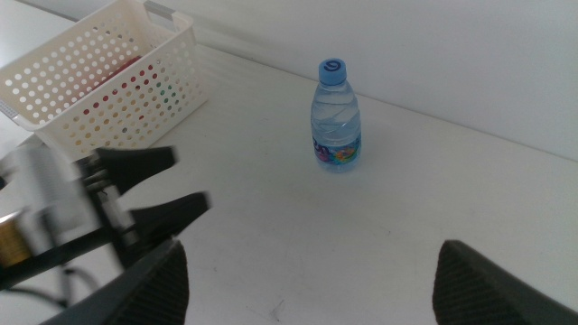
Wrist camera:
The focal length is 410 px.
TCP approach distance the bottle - 376 mm
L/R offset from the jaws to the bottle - 49 mm right
